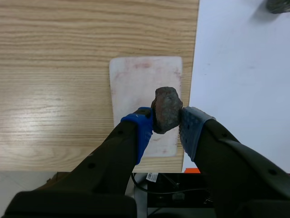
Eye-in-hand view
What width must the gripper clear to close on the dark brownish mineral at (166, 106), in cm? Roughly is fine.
2 cm
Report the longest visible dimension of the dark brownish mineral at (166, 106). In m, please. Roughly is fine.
0.03 m
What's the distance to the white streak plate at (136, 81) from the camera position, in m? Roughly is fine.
0.15 m
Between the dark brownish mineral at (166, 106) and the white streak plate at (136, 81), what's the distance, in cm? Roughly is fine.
4 cm
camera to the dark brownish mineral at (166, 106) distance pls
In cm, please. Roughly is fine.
13 cm
